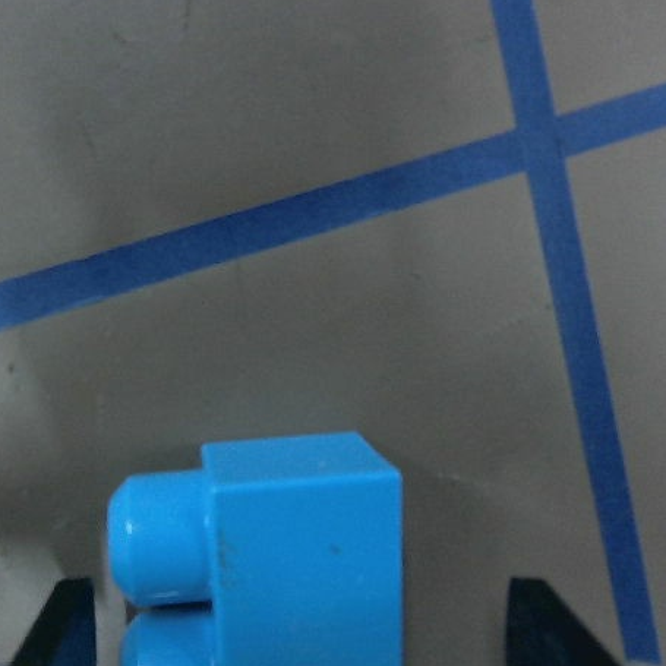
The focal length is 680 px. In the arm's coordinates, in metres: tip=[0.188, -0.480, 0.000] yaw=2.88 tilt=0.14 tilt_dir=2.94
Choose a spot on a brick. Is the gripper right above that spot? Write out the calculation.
Brick: at (278, 565)
Spot straight below the gripper: (305, 590)
Error right in the image: about -0.010 m
Error up in the image: about 0.018 m
Image right, in the arm's axes = (cos(yaw), sin(yaw)) = (cos(2.88), sin(2.88)) = (-0.966, 0.259)
Image up, in the arm's axes = (-sin(yaw), cos(yaw)) = (-0.259, -0.966)
Move = error right * image right + error up * image up = -0.010 * (-0.966, 0.259) + 0.018 * (-0.259, -0.966) = (0.005, -0.020) m
New position = tip + move = (0.188, -0.480) + (0.005, -0.020) = (0.193, -0.500) m
Length of the move = sqrt(0.005^2 + (-0.020)^2) = 0.021 m
Lined up (within 0.02 m)? 0.021 >= 0.02, so no
